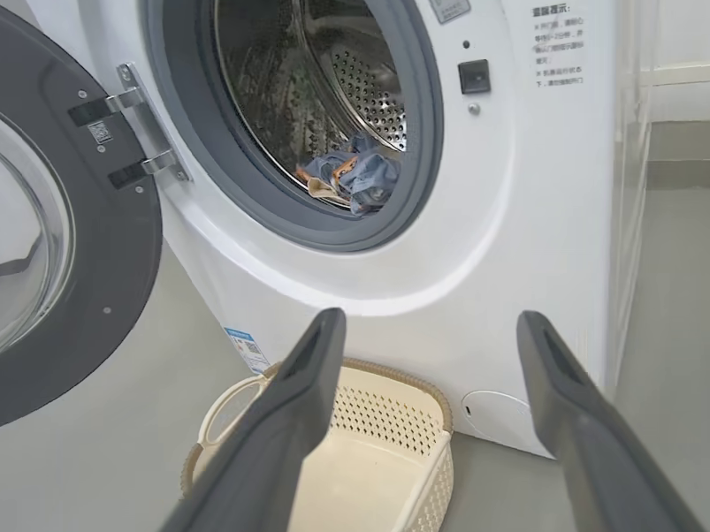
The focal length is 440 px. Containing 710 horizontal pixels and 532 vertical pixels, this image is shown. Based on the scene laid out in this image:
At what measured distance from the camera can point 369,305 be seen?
0.491 meters

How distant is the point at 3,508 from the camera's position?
2.342 ft

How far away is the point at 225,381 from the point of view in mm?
799

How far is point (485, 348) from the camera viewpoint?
1.356 feet

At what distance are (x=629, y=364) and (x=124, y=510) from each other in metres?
0.721

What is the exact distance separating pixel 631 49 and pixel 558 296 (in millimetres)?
184

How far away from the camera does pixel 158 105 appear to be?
499mm

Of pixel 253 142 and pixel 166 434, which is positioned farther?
pixel 166 434

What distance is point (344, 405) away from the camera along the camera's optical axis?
589 mm

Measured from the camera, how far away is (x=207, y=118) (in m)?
0.498

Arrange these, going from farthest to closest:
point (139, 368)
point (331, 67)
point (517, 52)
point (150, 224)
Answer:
point (139, 368), point (331, 67), point (150, 224), point (517, 52)

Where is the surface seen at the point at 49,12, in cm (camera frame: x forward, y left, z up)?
(45.8, 31.1, 25.8)

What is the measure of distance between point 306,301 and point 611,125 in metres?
0.394

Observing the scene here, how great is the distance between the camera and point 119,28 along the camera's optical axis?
45.1cm

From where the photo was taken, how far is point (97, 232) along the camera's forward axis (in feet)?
1.644

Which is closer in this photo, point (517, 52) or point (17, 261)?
point (517, 52)

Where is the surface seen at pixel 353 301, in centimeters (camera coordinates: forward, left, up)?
(50.9, 0.0, -4.1)

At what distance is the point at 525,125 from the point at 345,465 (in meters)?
0.507

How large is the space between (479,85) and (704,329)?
52.2cm

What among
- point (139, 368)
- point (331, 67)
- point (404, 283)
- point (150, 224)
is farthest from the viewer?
point (139, 368)

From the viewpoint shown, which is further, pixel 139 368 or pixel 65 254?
pixel 139 368

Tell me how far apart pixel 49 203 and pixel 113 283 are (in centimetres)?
10.9

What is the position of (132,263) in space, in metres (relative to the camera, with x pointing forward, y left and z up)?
(0.534, 0.254, 0.003)
